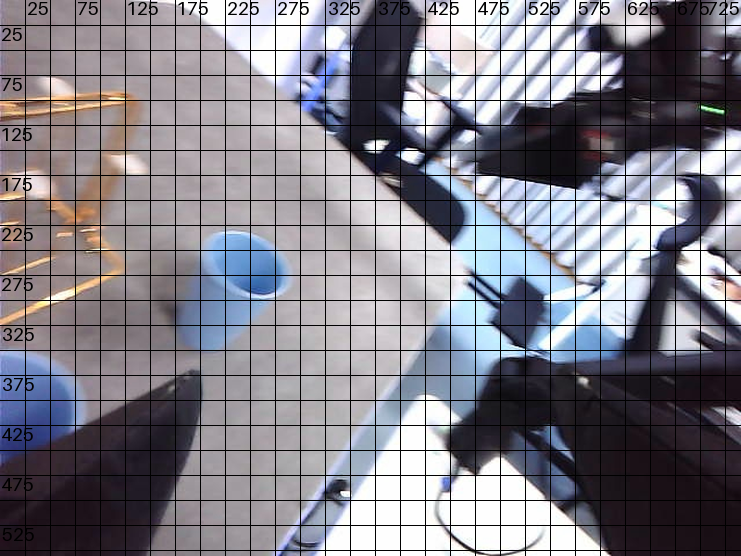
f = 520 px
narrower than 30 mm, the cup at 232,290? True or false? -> false
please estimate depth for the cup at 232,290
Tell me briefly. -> About 471 mm.
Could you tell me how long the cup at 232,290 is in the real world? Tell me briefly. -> About 130 mm.
